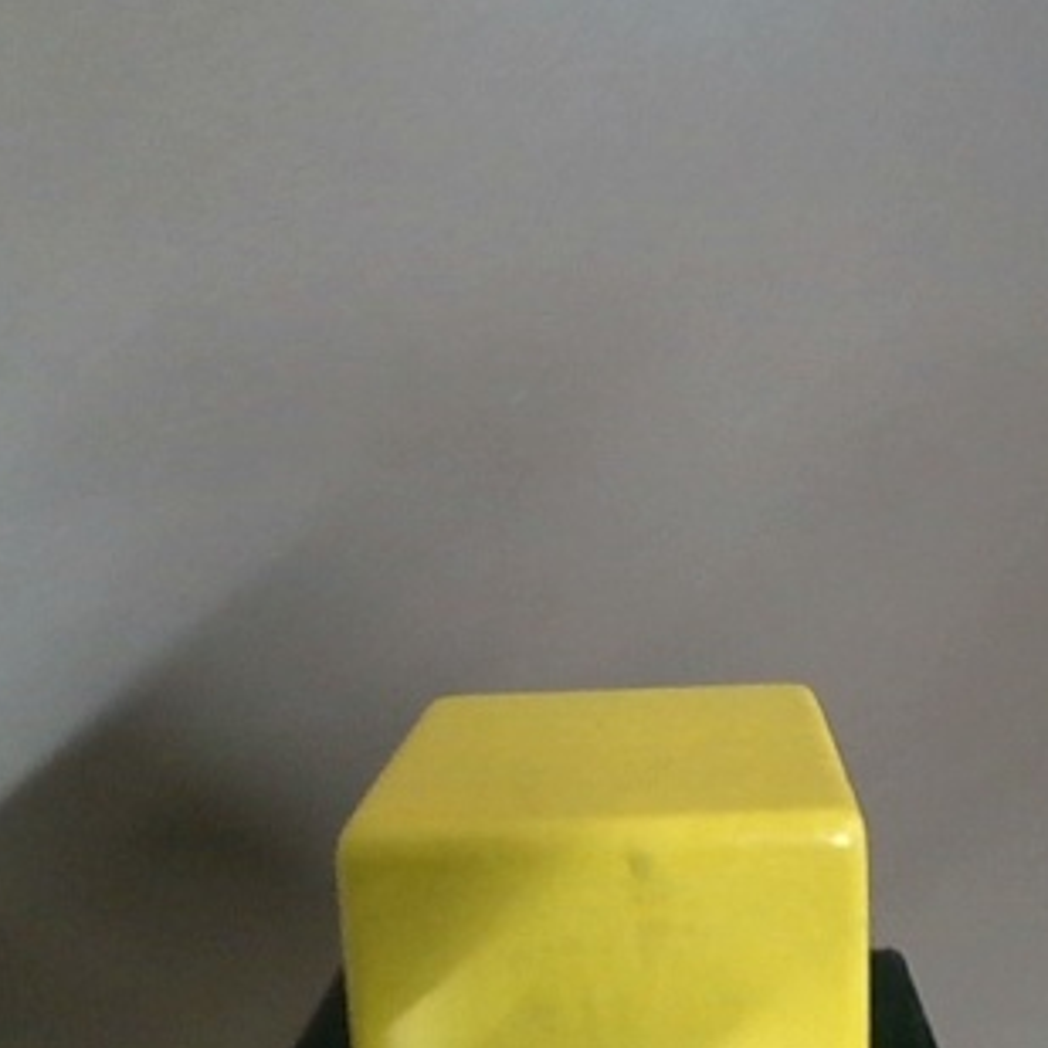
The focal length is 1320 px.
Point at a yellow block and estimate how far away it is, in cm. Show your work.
Pixel: (612, 934)
Edges: (351, 1001), (867, 982)
Apparent size = √((867 - 351)² + (1001 - 982)²) = 516 px
Physical size ≈ 5.2 cm
Distance = focal length × physical size / apparent size = 1320 × 5.2 / 516 = 13.3 cm
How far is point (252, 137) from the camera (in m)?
0.345
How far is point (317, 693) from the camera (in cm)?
39.3
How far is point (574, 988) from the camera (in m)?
0.132
